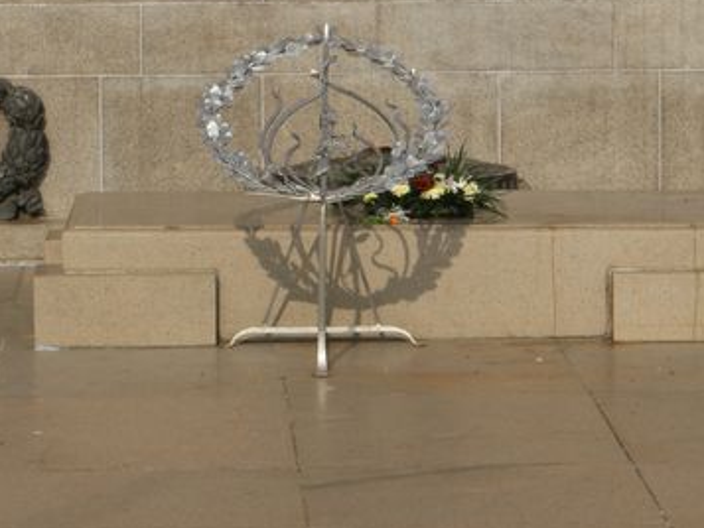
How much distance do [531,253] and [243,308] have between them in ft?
3.91

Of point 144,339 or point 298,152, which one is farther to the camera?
point 298,152

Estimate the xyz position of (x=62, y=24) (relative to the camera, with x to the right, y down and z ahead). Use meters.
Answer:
(-1.40, -1.16, 14.15)

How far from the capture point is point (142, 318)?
1174 cm

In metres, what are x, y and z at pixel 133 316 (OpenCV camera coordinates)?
(-0.88, 0.21, 11.74)

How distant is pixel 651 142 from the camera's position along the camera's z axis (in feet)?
46.7

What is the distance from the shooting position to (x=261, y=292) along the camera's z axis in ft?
39.0

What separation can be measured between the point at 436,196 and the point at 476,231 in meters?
0.22

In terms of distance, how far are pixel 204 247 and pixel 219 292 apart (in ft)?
0.65

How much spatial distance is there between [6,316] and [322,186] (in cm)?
200

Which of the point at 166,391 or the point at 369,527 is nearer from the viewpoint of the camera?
the point at 369,527

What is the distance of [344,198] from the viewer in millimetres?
11259

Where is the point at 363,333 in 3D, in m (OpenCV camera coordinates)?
(0.05, 0.28, 11.77)

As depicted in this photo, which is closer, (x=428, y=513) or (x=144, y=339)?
(x=428, y=513)

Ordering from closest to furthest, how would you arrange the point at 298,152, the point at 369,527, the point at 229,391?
1. the point at 369,527
2. the point at 229,391
3. the point at 298,152

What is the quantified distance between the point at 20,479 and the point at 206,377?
1.75 meters

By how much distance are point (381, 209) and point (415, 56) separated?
232cm

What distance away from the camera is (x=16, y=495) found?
9.32 meters

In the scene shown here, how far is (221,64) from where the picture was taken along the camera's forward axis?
14.2 metres

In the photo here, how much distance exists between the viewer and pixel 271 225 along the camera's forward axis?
12016mm

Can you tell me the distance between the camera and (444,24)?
14.2 meters

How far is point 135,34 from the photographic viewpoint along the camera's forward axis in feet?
46.4

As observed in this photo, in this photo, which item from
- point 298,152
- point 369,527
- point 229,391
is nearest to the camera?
point 369,527
